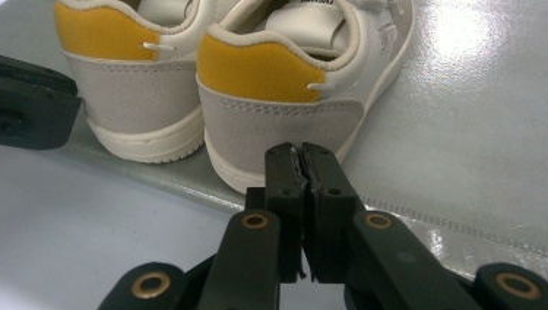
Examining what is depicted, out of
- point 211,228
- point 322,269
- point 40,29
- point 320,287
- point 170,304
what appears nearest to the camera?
point 170,304

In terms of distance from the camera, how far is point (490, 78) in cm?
16.6

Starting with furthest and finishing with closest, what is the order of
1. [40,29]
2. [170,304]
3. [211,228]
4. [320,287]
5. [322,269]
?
[40,29]
[211,228]
[320,287]
[322,269]
[170,304]

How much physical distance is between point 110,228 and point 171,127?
0.173ft

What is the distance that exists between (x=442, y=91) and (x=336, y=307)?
120 mm

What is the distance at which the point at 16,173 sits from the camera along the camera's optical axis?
16.2cm

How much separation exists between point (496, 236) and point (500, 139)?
0.158ft

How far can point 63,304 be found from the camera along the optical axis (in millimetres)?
125

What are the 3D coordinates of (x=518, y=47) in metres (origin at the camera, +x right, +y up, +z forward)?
(0.136, 0.060, 0.176)

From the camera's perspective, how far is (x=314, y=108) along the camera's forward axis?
0.304ft

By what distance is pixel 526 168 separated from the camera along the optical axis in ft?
0.452

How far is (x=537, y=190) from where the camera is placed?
0.434 ft

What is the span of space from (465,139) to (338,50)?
88mm

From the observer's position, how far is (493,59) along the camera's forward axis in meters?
0.173

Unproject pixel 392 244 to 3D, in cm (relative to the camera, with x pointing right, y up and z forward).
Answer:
(2.3, -1.7, 6.2)

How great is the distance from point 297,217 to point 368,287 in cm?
2.1

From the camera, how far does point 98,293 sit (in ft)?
0.414

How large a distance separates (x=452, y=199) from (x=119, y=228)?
144 millimetres

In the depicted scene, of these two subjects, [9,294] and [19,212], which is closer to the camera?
[9,294]

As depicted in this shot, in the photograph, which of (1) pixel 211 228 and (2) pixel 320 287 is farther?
(1) pixel 211 228

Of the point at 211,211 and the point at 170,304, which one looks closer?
the point at 170,304

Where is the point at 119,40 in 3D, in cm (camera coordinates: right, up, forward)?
(-5.8, 4.3, 11.7)

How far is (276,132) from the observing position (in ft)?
0.320
